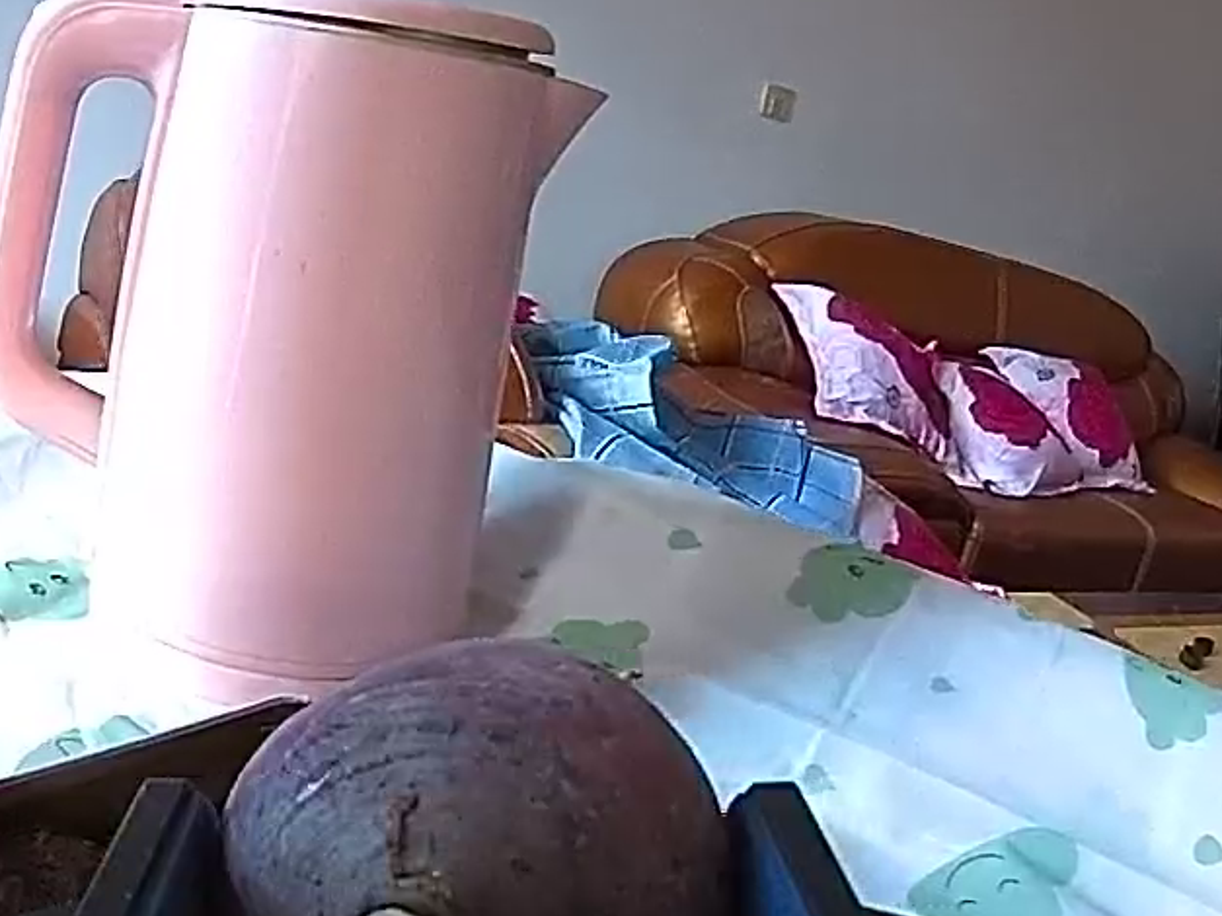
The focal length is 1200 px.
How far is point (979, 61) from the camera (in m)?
3.026
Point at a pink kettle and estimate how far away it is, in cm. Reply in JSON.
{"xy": [345, 154], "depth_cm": 33.6}
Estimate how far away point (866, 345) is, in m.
2.427
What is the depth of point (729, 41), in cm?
272.9
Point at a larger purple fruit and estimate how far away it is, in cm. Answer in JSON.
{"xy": [474, 866], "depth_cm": 9.6}
